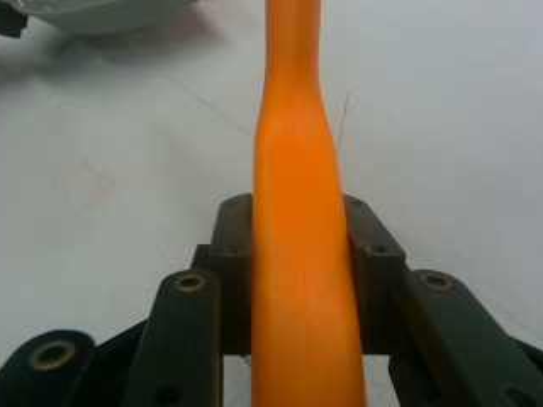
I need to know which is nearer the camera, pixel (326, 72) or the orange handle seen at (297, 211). the orange handle seen at (297, 211)
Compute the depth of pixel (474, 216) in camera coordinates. 18.5 cm
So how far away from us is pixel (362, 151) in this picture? 21.8 cm
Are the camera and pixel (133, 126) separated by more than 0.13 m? yes
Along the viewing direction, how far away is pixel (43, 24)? 37.1 cm
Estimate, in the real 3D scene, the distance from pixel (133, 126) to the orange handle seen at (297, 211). 21.2 cm
